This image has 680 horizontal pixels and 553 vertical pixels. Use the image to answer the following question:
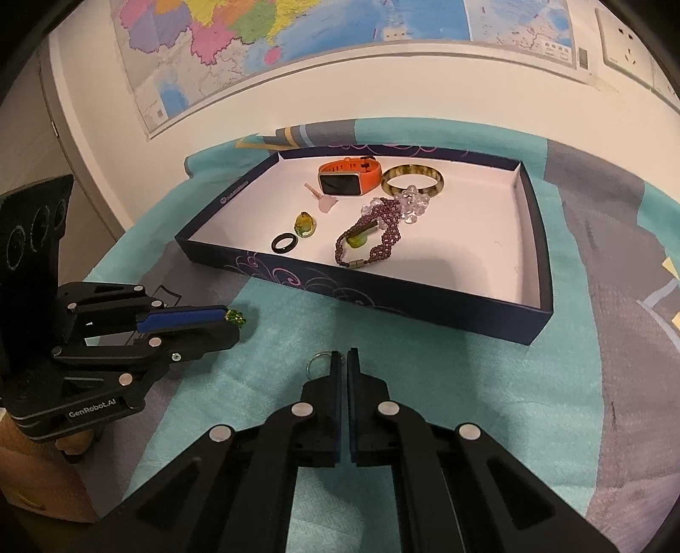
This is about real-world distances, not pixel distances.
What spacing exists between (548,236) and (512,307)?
0.12 meters

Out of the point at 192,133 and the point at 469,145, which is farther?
the point at 192,133

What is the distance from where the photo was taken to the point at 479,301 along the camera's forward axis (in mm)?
108

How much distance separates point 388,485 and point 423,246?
153mm

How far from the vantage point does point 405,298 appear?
132mm

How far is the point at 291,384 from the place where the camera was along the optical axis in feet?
0.44

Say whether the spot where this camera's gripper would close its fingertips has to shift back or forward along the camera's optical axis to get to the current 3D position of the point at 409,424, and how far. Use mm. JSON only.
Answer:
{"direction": "back", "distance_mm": 60}

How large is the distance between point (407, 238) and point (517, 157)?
20.8 cm

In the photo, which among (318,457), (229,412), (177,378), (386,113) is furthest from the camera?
(386,113)

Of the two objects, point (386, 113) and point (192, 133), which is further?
point (192, 133)

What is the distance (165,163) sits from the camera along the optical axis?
55.6cm

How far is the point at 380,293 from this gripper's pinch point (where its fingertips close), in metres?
0.04

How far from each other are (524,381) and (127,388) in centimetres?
18.6

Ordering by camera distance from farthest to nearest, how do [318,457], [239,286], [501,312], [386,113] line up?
[386,113] → [239,286] → [501,312] → [318,457]

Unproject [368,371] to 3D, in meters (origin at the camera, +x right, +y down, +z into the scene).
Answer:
(0.014, 0.040, 0.132)

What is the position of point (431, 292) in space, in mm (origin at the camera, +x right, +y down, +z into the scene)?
(43, -1, 119)

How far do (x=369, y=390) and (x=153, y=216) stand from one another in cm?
49.0

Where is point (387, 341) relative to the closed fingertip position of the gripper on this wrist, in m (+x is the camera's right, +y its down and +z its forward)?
(0.024, -0.011, 0.011)

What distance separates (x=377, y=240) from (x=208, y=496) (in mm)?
184

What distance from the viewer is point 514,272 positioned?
0.15m

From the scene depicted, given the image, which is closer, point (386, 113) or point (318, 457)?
point (318, 457)

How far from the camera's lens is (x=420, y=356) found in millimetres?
130

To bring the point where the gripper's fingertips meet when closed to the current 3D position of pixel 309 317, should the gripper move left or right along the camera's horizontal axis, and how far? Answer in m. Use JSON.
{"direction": "left", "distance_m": 0.021}

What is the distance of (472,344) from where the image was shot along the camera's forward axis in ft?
0.41

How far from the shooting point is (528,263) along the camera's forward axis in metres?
0.14

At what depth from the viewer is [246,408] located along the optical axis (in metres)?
0.13

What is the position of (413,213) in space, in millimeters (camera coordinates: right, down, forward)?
(58, -65, 198)
